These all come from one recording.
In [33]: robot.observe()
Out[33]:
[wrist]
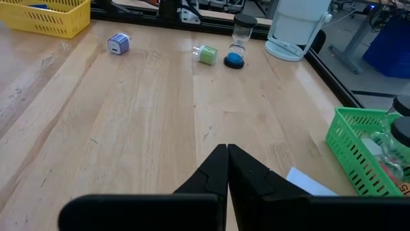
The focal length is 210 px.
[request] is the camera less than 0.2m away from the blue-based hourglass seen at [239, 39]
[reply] no
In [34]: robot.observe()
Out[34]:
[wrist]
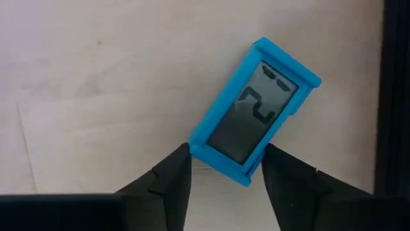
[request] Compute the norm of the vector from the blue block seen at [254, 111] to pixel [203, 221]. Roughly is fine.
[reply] Estimated: 0.07m.
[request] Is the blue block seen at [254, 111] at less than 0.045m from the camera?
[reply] no
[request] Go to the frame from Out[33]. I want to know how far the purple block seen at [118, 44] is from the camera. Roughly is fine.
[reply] 0.40m or so.
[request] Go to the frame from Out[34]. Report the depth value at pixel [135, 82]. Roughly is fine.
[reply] About 0.10m.
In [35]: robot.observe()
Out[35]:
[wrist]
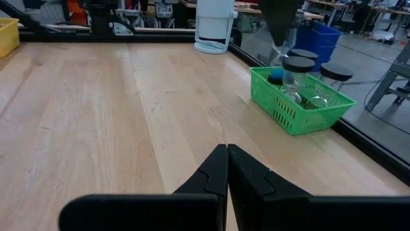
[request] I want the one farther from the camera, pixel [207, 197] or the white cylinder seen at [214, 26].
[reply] The white cylinder seen at [214, 26] is further.
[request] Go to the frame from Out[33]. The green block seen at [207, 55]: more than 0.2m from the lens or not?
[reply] yes
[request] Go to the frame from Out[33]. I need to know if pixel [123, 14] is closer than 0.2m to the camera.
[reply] no
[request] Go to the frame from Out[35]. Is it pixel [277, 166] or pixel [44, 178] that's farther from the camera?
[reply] Pixel [277, 166] is the more distant one.
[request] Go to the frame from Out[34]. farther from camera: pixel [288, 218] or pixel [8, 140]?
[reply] Pixel [8, 140], I'd say.
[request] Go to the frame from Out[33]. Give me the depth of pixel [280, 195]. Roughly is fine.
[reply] It's 0.06m away.
